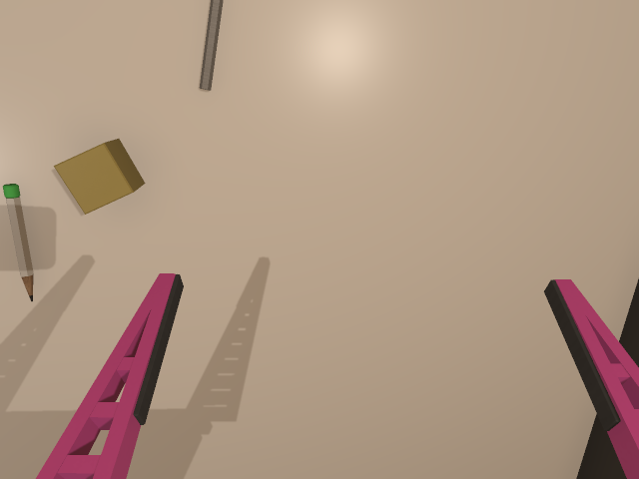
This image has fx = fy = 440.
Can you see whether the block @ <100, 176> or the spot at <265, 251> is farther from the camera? spot at <265, 251>
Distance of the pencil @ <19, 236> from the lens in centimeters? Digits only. 34.2
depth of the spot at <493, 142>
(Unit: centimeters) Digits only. 38.6
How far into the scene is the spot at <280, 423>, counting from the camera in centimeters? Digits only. 44.0
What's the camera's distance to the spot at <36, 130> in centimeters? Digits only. 33.0
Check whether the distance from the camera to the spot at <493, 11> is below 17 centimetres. No.
